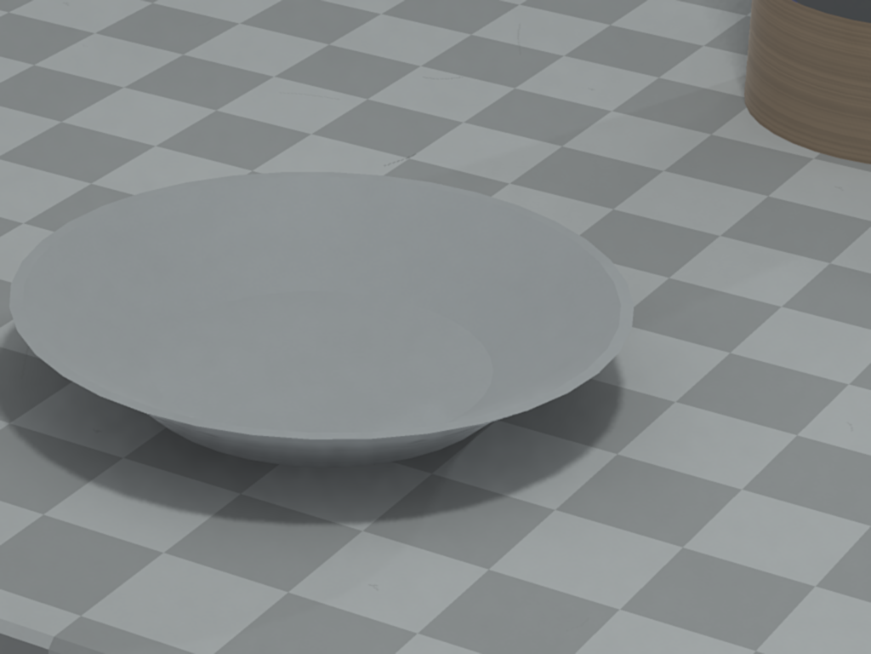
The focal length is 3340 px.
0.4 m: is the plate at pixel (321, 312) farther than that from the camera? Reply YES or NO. YES
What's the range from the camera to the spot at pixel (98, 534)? 0.708 m
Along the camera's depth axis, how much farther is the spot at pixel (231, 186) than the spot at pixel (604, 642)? 0.148 m
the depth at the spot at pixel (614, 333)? 0.755 m
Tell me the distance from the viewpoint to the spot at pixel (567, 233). 0.803 m
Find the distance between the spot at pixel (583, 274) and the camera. 0.789 m
